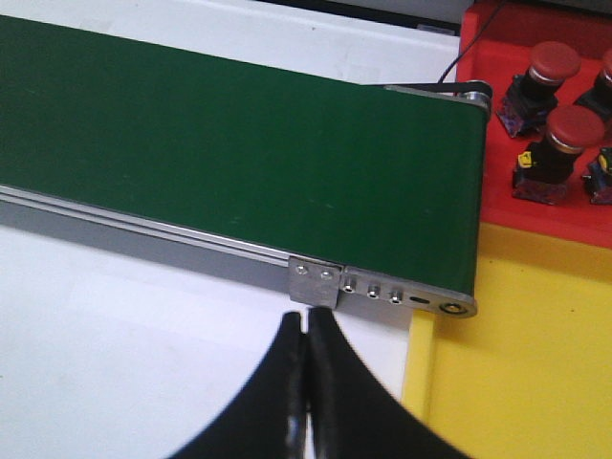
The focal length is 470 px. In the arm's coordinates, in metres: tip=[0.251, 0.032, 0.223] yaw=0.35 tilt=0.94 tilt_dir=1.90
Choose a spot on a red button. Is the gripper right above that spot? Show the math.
Red button: pixel (556, 61)
Where the gripper would land: (306, 457)
Offset right in the image ≈ 0.193 m
Offset up in the image ≈ 0.260 m
Image right, in the arm's axes = (cos(yaw), sin(yaw)) = (cos(0.35), sin(0.35)) = (0.939, 0.343)
Image up, in the arm's axes = (-sin(yaw), cos(yaw)) = (-0.343, 0.939)
Move = offset right · image right + offset up · image up = 0.193 · (0.939, 0.343) + 0.260 · (-0.343, 0.939) = (0.092, 0.310) m
New position = tip + move = (0.251, 0.032) + (0.092, 0.310) = (0.343, 0.342) m
Distance to move = √(0.092² + 0.310²) = 0.323 m
Lined up (within 0.02 m)? 0.323 ≥ 0.02, so no
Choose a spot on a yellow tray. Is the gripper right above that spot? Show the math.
Yellow tray: pixel (511, 382)
Where the gripper would land: (306, 457)
Offset right in the image ≈ 0.135 m
Offset up in the image ≈ 0.043 m
Image right, in the arm's axes = (cos(yaw), sin(yaw)) = (cos(0.35), sin(0.35)) = (0.939, 0.343)
Image up, in the arm's axes = (-sin(yaw), cos(yaw)) = (-0.343, 0.939)
Move = offset right · image right + offset up · image up = 0.135 · (0.939, 0.343) + 0.043 · (-0.343, 0.939) = (0.112, 0.087) m
New position = tip + move = (0.251, 0.032) + (0.112, 0.087) = (0.363, 0.119) m
Distance to move = √(0.112² + 0.087²) = 0.142 m
Lined up (within 0.02 m)? 0.142 ≥ 0.02, so no
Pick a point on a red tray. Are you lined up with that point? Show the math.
Red tray: pixel (498, 56)
Where the gripper would land: (306, 457)
Offset right in the image ≈ 0.195 m
Offset up in the image ≈ 0.354 m
Image right, in the arm's axes = (cos(yaw), sin(yaw)) = (cos(0.35), sin(0.35)) = (0.939, 0.343)
Image up, in the arm's axes = (-sin(yaw), cos(yaw)) = (-0.343, 0.939)
Move = offset right · image right + offset up · image up = 0.195 · (0.939, 0.343) + 0.354 · (-0.343, 0.939) = (0.062, 0.399) m
New position = tip + move = (0.251, 0.032) + (0.062, 0.399) = (0.313, 0.431) m
Distance to move = √(0.062² + 0.399²) = 0.404 m
Lined up (within 0.02 m)? 0.404 ≥ 0.02, so no
